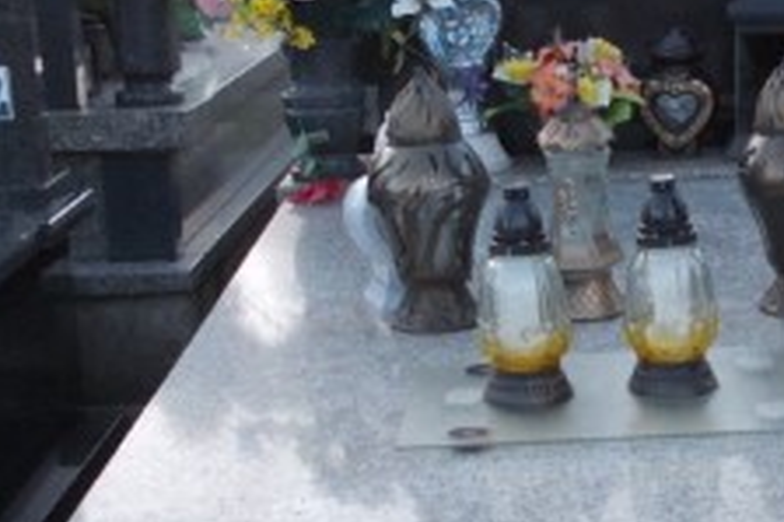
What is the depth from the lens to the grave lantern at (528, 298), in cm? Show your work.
Opposite edges: (509, 185), (535, 415)
Physical size across the line of sight ≈ 24.6 cm
Size in pixels = √((535 − 509)² + (415 − 185)²) = 231 px
Focal length ≈ 1810 px
Distance from the camera = focal length × physical size / size in pixels = 1810 × 24.6 / 231 = 192.8 cm
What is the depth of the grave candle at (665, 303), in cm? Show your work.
Opposite edges: (669, 174), (669, 406)
Physical size across the line of sight ≈ 23.2 cm
Size in pixels = 406 − 174 = 232 px
Distance from the camera = focal length × physical size / size in pixels = 1810 × 23.2 / 232 = 181.0 cm
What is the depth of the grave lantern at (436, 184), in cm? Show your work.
Opposite edges: (432, 71), (403, 332)
Physical size across the line of sight ≈ 32.7 cm
Size in pixels = √((432 − 403)² + (332 − 71)²) = 263 px
Distance from the camera = focal length × physical size / size in pixels = 1810 × 32.7 / 263 = 225.0 cm
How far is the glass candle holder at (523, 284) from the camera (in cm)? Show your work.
Opposite edges: (516, 181), (535, 415)
Physical size across the line of sight ≈ 25.0 cm
Size in pixels = √((535 − 516)² + (415 − 181)²) = 235 px
Distance from the camera = focal length × physical size / size in pixels = 1810 × 25.0 / 235 = 192.6 cm
